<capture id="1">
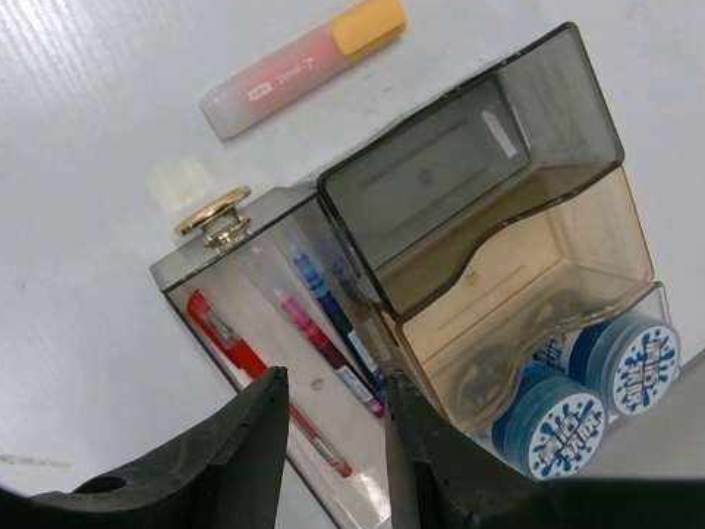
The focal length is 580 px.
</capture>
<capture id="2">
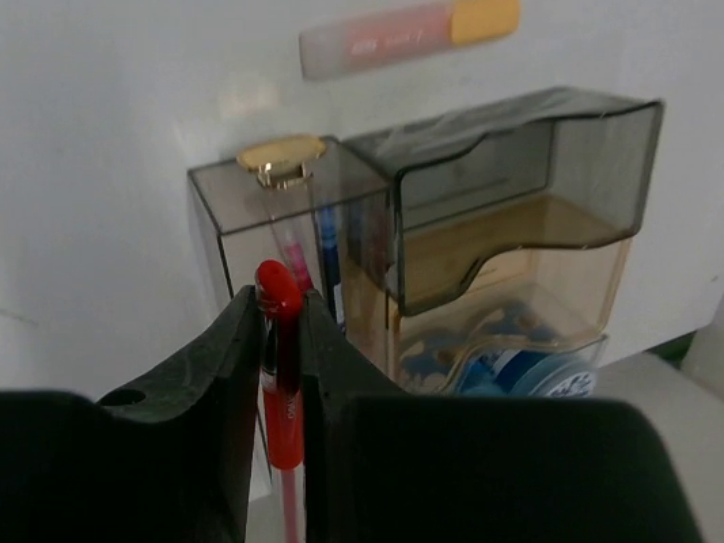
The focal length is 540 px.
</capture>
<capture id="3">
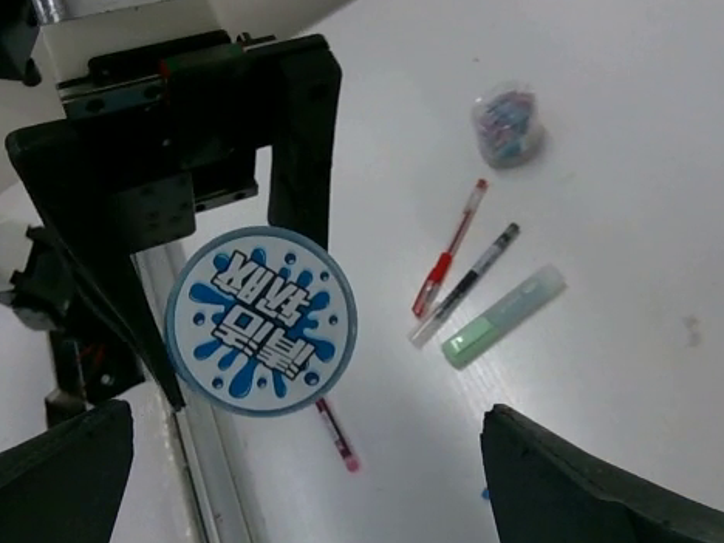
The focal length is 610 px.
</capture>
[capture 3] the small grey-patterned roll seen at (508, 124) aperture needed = 5.7 cm
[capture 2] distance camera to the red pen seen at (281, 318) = 12.4 cm
